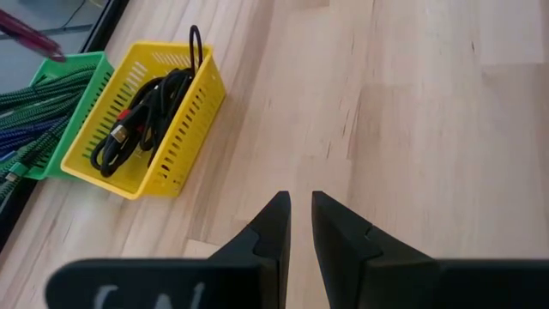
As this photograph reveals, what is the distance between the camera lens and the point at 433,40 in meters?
0.248

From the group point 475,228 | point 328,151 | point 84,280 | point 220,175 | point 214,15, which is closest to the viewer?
point 84,280

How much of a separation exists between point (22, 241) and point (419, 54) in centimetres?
47.1

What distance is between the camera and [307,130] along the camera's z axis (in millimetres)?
255

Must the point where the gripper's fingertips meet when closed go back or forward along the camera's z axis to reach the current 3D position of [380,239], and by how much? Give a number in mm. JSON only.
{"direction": "back", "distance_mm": 43}

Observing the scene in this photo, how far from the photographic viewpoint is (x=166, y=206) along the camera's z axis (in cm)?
27.4

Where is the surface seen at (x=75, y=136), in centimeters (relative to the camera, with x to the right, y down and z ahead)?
(-20.7, -2.1, 28.3)

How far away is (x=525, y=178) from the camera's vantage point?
0.187 m

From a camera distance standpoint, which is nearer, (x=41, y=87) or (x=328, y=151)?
(x=328, y=151)

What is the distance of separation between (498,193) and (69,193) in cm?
42.3

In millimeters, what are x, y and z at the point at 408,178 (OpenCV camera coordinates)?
(101, 16, 212)

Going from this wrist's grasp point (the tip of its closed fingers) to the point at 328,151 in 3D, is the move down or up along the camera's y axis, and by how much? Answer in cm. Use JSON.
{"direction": "up", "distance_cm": 2.4}

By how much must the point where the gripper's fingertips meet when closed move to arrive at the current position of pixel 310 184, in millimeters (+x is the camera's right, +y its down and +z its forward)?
(18, 4, 125)

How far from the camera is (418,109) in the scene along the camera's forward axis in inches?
9.02

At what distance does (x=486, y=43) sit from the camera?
231 millimetres

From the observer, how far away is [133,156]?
11.45 inches

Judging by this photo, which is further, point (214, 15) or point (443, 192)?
point (214, 15)

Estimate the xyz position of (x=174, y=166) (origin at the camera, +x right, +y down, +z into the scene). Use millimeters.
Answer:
(-92, 8, 251)

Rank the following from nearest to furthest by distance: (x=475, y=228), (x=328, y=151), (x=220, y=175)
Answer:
(x=475, y=228) < (x=328, y=151) < (x=220, y=175)

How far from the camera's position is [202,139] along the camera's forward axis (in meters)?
0.284

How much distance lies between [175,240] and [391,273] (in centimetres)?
24.5

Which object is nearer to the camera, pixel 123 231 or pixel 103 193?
pixel 123 231

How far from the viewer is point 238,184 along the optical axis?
10.12 inches

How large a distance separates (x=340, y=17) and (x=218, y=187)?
21.7 cm

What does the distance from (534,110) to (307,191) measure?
0.177 m

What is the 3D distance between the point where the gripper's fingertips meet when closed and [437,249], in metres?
0.134

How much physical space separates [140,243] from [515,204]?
1.011ft
